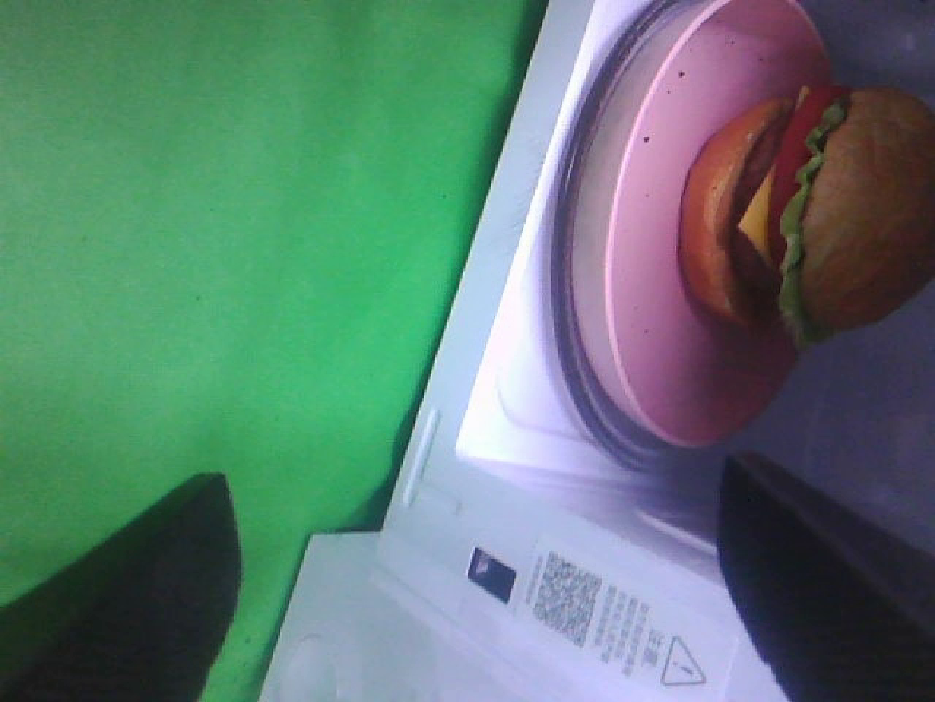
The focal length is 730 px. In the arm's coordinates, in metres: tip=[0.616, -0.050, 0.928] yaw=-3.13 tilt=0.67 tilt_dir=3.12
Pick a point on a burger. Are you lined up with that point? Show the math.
Burger: at (807, 225)
Spot straight below the gripper: (137, 282)
Gap right in the image ~ 0.220 m
Gap up in the image ~ 0.008 m
Image right, in the arm's axes = (cos(yaw), sin(yaw)) = (cos(-3.13), sin(-3.13)) = (-1.000, -0.012)
Image up, in the arm's axes = (-sin(yaw), cos(yaw)) = (0.012, -1.000)
Move = gap right * image right + gap up * image up = 0.220 * (-1.000, -0.012) + 0.008 * (0.012, -1.000) = (-0.220, -0.011) m
New position = tip + move = (0.616, -0.050) + (-0.220, -0.011) = (0.396, -0.061) m
Length of the move = sqrt((-0.220)**2 + (-0.011)**2) = 0.220 m
Lined up (within 0.02 m)? 0.220 >= 0.02, so no
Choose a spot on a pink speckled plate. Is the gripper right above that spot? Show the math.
Pink speckled plate: at (690, 376)
Spot straight below the gripper: (137, 282)
Gap right in the image ~ 0.220 m
Gap up in the image ~ -0.073 m
Image right, in the arm's axes = (cos(yaw), sin(yaw)) = (cos(-3.13), sin(-3.13)) = (-1.000, -0.012)
Image up, in the arm's axes = (-sin(yaw), cos(yaw)) = (0.012, -1.000)
Move = gap right * image right + gap up * image up = 0.220 * (-1.000, -0.012) + (-0.073) * (0.012, -1.000) = (-0.221, 0.070) m
New position = tip + move = (0.616, -0.050) + (-0.221, 0.070) = (0.395, 0.020) m
Length of the move = sqrt((-0.221)**2 + 0.070**2) = 0.232 m
Lined up (within 0.02 m)? 0.232 >= 0.02, so no
